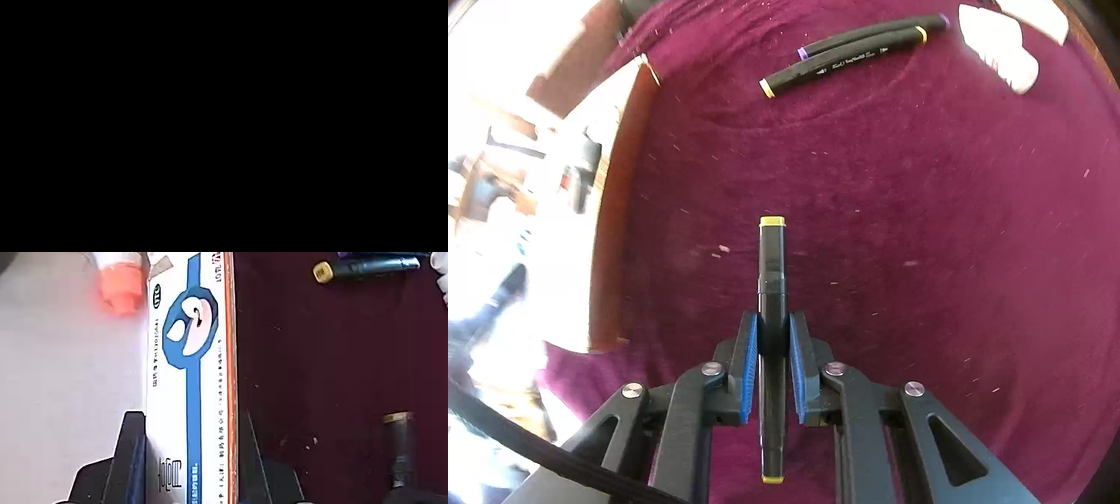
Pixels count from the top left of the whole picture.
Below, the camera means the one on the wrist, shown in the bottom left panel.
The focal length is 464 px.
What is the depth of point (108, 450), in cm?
19.5
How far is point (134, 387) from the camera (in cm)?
21.4
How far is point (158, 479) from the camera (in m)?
0.101
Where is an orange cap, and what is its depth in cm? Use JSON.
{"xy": [121, 288], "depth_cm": 21.7}
